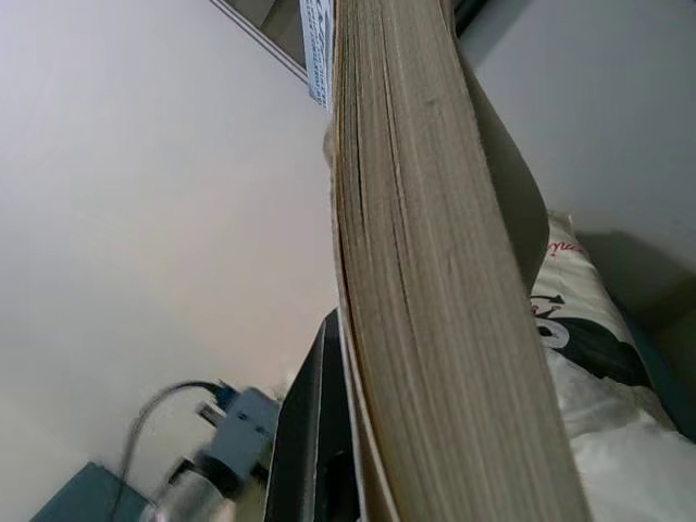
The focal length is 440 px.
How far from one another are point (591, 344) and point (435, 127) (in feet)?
1.901

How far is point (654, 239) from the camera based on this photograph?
896mm

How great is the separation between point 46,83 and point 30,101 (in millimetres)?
61

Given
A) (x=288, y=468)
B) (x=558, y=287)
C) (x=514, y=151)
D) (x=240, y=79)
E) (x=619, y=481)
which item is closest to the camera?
(x=288, y=468)

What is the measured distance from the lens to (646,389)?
51.3 cm

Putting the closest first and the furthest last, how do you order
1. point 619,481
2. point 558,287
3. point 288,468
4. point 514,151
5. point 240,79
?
point 288,468 → point 514,151 → point 619,481 → point 558,287 → point 240,79

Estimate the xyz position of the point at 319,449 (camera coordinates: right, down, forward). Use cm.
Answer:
(-0.4, 3.0, 6.8)

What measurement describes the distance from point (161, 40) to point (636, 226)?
3.465ft

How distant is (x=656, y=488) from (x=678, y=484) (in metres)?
0.016

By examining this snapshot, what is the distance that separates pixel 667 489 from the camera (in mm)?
307

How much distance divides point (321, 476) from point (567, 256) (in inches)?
27.87

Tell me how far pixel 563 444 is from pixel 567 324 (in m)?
0.595

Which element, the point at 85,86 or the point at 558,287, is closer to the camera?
the point at 558,287

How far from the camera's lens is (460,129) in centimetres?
7.9

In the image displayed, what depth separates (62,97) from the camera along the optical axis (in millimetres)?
967

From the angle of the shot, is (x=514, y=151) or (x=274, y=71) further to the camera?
(x=274, y=71)

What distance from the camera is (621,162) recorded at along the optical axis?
2.880 feet

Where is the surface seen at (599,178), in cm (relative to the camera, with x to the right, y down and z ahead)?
(52.2, -15.7, 89.0)

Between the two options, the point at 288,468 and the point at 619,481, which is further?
the point at 619,481

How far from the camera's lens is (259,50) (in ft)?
2.868

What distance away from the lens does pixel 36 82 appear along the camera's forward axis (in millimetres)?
965

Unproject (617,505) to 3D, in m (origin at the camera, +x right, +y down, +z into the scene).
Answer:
(0.193, 0.177, 0.307)

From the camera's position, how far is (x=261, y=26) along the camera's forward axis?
854 mm
